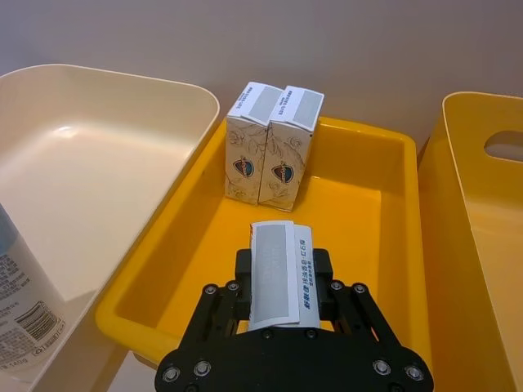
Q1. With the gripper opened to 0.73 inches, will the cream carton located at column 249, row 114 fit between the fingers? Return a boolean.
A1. False

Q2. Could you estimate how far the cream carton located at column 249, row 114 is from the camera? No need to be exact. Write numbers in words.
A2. Ten inches

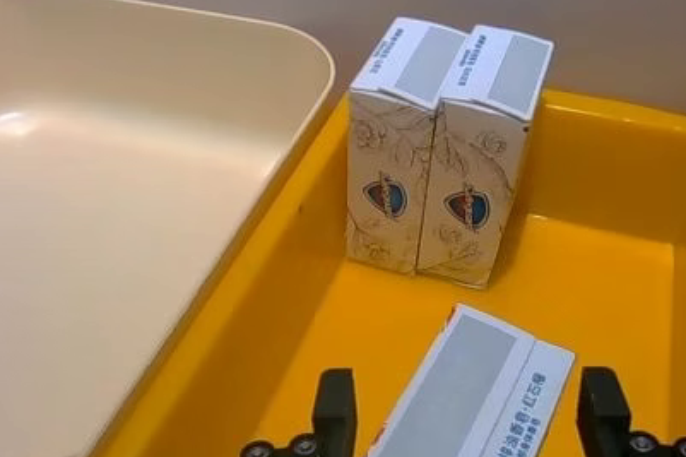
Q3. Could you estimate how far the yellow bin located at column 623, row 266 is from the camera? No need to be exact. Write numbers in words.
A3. Thirteen inches

